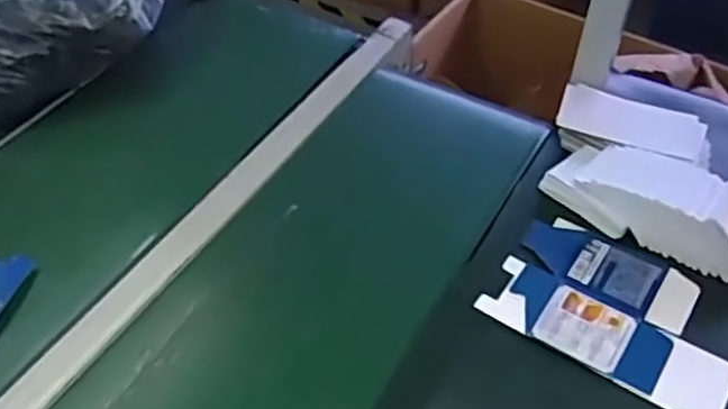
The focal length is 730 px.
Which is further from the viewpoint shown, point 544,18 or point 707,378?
point 544,18

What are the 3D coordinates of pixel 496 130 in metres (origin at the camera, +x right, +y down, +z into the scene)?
(0.169, -0.094, 0.934)

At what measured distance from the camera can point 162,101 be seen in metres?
1.068

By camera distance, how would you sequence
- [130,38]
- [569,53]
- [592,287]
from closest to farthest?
[592,287] < [130,38] < [569,53]

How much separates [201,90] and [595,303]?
66.7 cm

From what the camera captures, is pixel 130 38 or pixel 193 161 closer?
pixel 130 38

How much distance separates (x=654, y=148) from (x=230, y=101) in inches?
24.41

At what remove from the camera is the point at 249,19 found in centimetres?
109.6

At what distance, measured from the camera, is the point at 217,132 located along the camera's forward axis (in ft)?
3.670

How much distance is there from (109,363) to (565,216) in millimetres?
480

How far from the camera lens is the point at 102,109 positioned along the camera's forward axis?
1.000 m

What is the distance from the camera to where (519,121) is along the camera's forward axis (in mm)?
920

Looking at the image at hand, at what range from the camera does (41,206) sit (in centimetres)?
92.6

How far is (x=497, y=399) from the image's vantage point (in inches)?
25.28

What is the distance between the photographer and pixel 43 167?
928 millimetres

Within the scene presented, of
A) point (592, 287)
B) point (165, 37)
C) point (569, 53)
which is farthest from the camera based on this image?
point (569, 53)

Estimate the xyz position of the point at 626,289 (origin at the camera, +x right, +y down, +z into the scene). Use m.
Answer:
(0.260, 0.084, 0.713)

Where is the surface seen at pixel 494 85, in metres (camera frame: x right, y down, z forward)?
(0.259, -0.233, 1.447)

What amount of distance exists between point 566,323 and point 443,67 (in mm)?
848

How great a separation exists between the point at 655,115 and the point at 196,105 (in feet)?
2.100

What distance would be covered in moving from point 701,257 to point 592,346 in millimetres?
160

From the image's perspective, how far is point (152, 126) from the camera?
1060 millimetres
